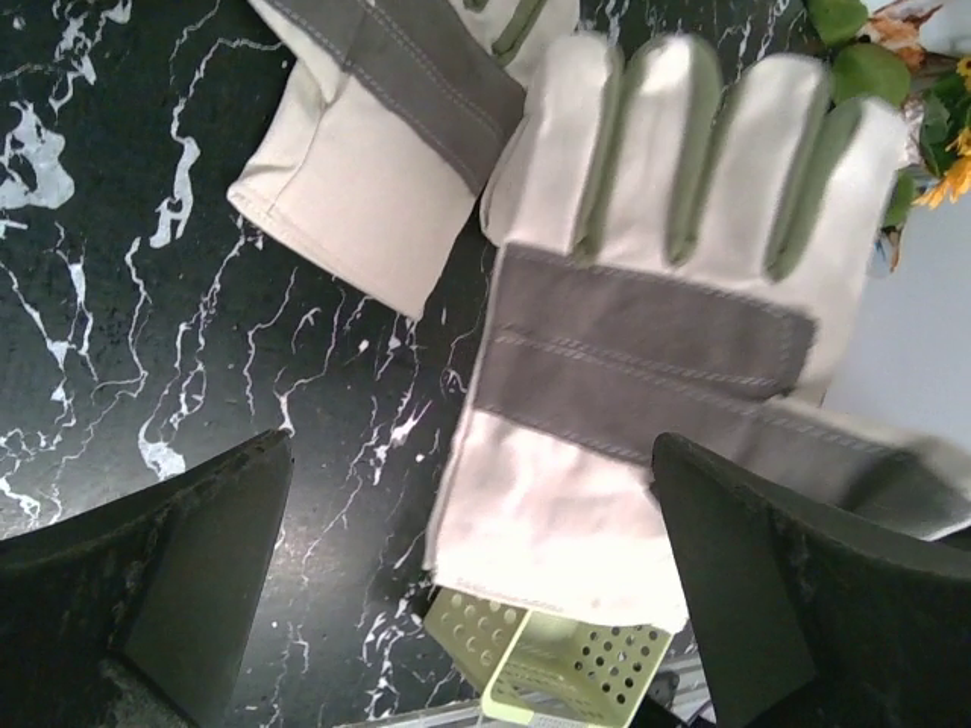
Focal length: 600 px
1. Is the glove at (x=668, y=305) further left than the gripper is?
No
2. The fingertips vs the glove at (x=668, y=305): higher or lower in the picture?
Lower
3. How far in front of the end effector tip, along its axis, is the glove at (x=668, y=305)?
0.082 metres
